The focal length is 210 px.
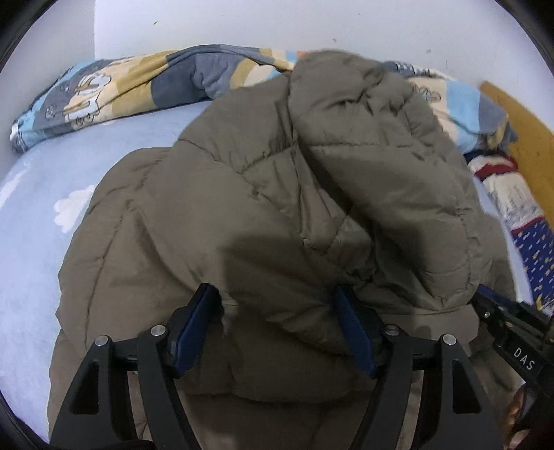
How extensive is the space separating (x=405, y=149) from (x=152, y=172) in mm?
156

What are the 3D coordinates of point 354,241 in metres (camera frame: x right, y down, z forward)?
(0.037, 0.004, 0.098)

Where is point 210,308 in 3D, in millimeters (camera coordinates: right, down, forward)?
(-30, 34, 89)

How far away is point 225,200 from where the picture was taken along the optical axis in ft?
0.318

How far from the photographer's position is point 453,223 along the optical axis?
0.073 meters

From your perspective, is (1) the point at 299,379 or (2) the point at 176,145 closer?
(1) the point at 299,379

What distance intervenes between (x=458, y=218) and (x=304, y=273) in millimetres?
79

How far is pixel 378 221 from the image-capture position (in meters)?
0.090

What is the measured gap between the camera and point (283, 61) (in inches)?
13.91

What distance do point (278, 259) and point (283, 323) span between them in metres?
0.028

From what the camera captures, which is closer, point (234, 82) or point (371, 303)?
point (371, 303)

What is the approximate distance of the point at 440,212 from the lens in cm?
7.4

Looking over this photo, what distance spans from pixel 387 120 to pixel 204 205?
10.2cm

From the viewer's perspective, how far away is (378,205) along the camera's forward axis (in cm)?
8.6

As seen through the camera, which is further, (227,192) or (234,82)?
(234,82)

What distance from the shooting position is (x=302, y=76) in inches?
4.18

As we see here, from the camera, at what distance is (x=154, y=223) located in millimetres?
104

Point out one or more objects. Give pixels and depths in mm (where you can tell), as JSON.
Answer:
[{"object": "wooden headboard", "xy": [530, 127]}, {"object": "olive-brown quilted puffer jacket", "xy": [263, 214], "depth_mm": 94}]
